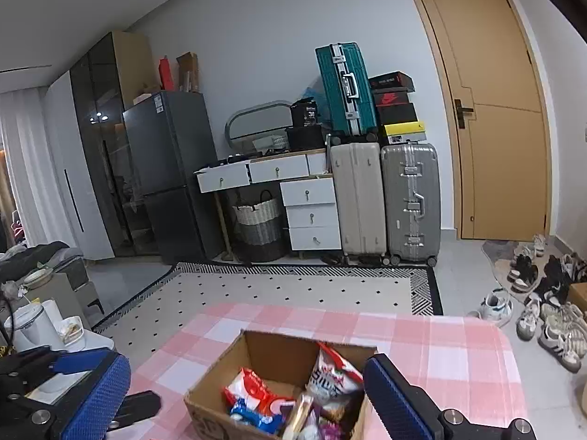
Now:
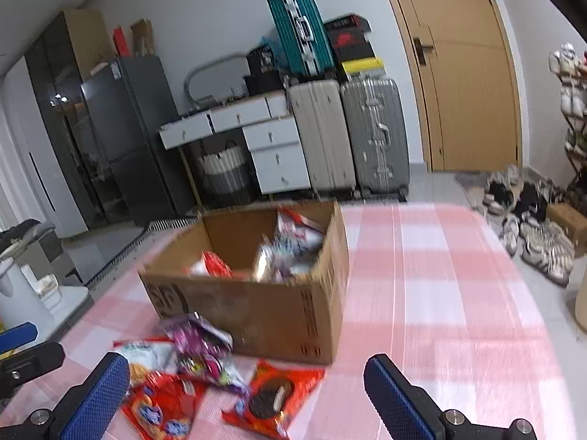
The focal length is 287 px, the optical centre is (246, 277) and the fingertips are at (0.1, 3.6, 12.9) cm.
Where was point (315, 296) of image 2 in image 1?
out of view
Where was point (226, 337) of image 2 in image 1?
out of view
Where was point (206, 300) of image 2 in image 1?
[246, 439]
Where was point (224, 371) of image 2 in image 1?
out of view
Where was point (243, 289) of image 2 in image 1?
out of view
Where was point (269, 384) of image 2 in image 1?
out of view
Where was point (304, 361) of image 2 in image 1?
out of view
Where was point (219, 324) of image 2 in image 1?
out of view
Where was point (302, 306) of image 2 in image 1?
out of view
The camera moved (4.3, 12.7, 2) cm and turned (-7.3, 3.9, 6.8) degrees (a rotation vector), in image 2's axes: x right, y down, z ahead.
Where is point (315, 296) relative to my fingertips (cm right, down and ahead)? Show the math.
Match in image 1: out of view, so can't triangulate
Depth ≈ 23.3 cm
Right of the camera = (x - centre x) × depth / focal length = (315 - 246) × 23.3 / 287 = 5.6 cm
Down from the camera = (y - centre y) × depth / focal length = (296 - 277) × 23.3 / 287 = 1.5 cm
From the fingertips = (right, down, depth) - fingertips = (5.6, 1.5, 23.3) - (0.1, 3.6, 12.9) = (5.5, -2.1, 10.4) cm
Would the fingertips close on that exact spot? no
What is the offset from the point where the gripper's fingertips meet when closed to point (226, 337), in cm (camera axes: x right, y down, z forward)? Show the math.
Match in image 1: out of view, so can't triangulate
Depth ≈ 27.8 cm
Right of the camera = (x - centre x) × depth / focal length = (226 - 246) × 27.8 / 287 = -1.9 cm
Down from the camera = (y - centre y) × depth / focal length = (337 - 277) × 27.8 / 287 = 5.8 cm
From the fingertips = (right, down, depth) - fingertips = (-1.9, 5.8, 27.8) - (0.1, 3.6, 12.9) = (-2.0, 2.2, 14.9) cm
Would the fingertips close on that exact spot? no
